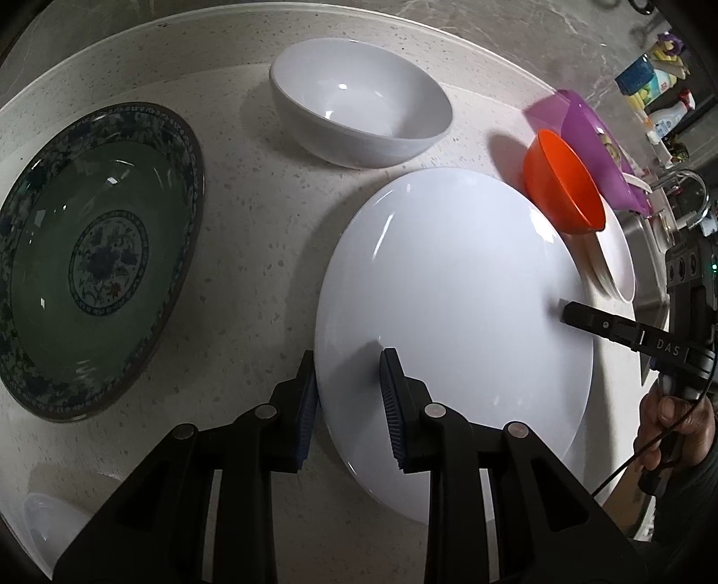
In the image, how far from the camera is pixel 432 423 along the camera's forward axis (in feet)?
0.230

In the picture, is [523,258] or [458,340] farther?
[523,258]

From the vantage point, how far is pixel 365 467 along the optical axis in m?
0.098

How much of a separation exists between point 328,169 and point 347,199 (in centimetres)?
2.2

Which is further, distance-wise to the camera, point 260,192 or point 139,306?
point 260,192

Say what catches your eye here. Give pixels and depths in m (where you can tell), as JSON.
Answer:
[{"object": "speckled counter", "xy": [251, 251], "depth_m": 0.122}, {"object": "green patterned dish", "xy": [89, 251]}, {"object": "purple basin", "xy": [592, 144]}, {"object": "large white plate", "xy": [453, 324], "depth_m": 0.141}, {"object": "white bowl", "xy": [359, 112], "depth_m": 0.161}, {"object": "tap", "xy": [705, 201]}]

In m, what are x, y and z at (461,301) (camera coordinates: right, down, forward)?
(0.063, 0.008, 0.146)

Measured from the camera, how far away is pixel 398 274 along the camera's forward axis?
0.444 ft

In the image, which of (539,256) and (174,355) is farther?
(539,256)

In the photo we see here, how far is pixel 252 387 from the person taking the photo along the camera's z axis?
4.23 inches

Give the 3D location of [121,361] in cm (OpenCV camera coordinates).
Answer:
(-10.5, 3.4, 9.0)

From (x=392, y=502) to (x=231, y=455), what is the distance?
8.2 cm

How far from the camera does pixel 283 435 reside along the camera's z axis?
0.228 feet

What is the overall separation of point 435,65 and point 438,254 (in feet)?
0.568

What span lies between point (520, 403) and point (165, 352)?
199 mm

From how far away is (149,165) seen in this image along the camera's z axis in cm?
11.0

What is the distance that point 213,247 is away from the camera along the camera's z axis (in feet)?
0.385

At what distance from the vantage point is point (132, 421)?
8.7 centimetres
